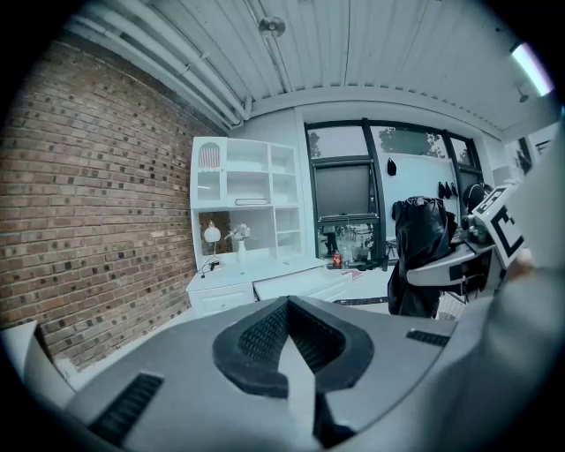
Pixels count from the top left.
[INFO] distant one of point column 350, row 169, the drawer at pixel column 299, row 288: Point column 350, row 169
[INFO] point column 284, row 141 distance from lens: 1.51 m
